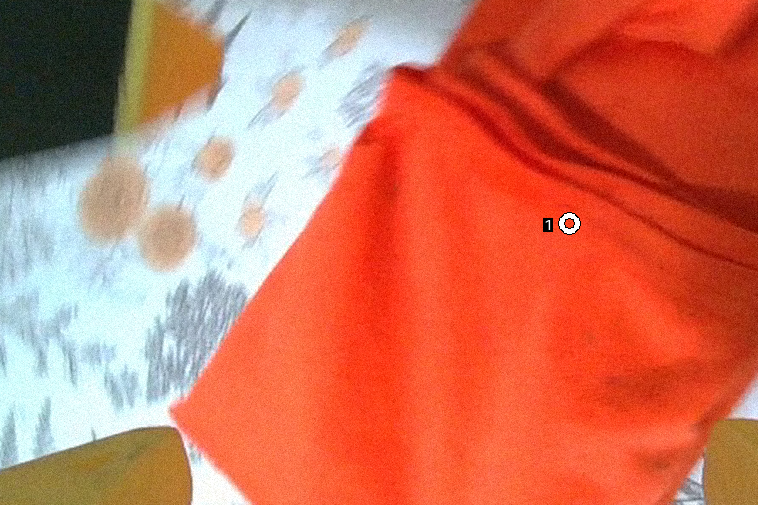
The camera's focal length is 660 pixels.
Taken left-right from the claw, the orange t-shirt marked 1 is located 4.1 cm right.
